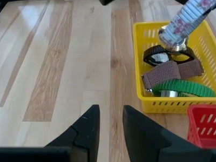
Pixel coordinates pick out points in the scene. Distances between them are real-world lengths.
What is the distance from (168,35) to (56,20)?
0.310 meters

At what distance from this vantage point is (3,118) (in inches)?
10.39

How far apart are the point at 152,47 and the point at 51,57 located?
0.194 metres

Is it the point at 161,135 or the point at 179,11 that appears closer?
the point at 161,135

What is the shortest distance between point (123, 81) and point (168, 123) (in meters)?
0.095

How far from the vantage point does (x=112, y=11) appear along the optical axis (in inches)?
17.02

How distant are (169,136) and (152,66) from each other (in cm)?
24.2

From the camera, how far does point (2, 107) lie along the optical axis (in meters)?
0.276

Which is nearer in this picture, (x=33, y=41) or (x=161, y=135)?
(x=161, y=135)

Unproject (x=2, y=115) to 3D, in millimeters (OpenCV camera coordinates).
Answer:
(-167, 55, 266)

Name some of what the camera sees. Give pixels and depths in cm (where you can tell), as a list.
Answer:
- brown strip (167, 73): 21.6 cm
- patterned white strap (189, 16): 19.0 cm
- green band (181, 87)
- dark ring (158, 54)

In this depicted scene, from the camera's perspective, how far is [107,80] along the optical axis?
0.297 m

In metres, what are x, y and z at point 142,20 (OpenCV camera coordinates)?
(0.076, -0.134, 0.398)

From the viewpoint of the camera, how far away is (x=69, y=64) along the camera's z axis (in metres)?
0.328

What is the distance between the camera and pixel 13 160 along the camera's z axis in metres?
0.035

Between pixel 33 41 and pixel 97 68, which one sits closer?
pixel 97 68

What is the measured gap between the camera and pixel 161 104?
21.6cm

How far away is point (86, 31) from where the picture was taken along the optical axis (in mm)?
390
